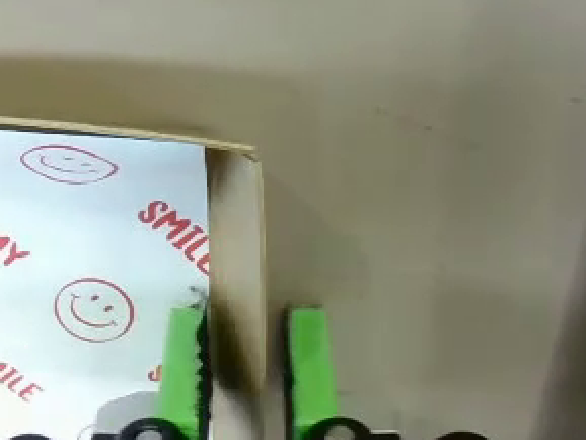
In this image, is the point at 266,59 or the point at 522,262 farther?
the point at 522,262

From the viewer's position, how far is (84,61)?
0.423 ft

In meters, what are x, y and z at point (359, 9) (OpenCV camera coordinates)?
(0.012, -0.037, 0.125)

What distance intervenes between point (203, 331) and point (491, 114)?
69 millimetres

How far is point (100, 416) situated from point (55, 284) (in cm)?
3.2

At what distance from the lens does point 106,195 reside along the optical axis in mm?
138

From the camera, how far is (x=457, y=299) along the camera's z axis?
15.4cm

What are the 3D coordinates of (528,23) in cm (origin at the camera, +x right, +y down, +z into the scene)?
(4.3, -3.5, 12.6)

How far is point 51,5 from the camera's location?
0.405 ft

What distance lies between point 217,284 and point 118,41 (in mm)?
52

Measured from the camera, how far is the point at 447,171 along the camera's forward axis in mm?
140

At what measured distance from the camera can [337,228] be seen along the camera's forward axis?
146 mm

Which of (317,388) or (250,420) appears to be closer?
(317,388)

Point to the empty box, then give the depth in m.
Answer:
[240,209], 0.136 m

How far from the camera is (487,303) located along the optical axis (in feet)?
0.506

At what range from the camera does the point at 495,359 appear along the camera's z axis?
16.2 cm

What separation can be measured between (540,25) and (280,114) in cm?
5.1
